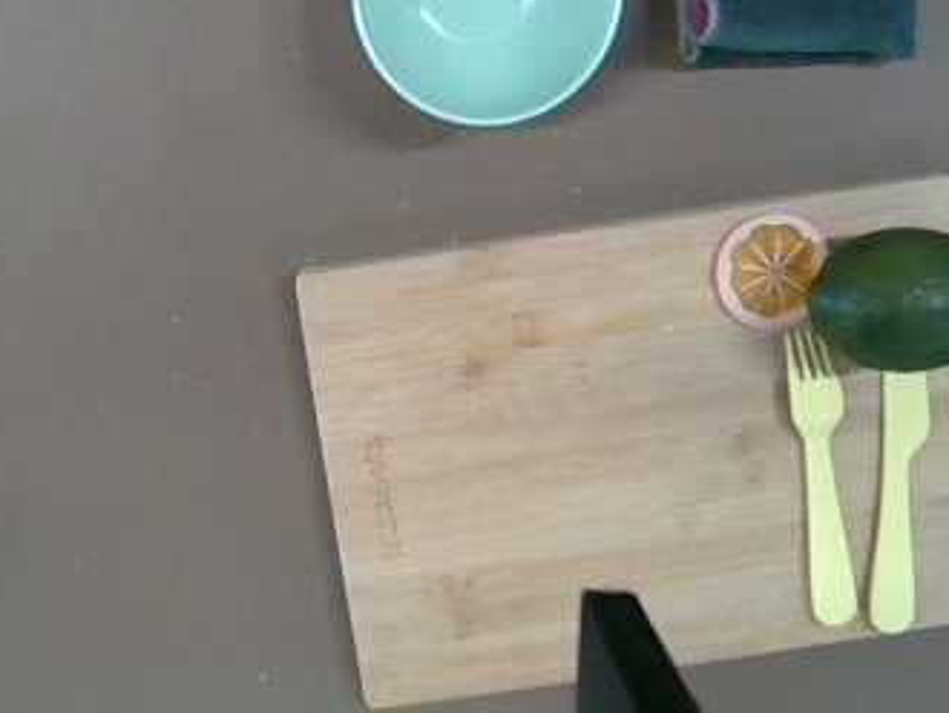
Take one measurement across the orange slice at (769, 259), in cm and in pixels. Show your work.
Physical size ≈ 5.8 cm
Endpoints: (748, 326), (784, 213)
Apparent size = √((784 - 748)² + (326 - 213)²) = 119 px
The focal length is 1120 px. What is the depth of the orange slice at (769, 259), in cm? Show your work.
Distance = focal length × physical size / apparent size = 1120 × 5.8 / 119 = 54.6 cm
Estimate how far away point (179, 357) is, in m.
0.573
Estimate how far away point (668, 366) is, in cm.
55.7
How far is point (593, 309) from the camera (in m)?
0.554
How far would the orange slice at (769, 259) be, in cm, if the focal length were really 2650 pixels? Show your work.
Distance = focal length × physical size / apparent size = 2650 × 5.8 / 119 = 129.2 cm
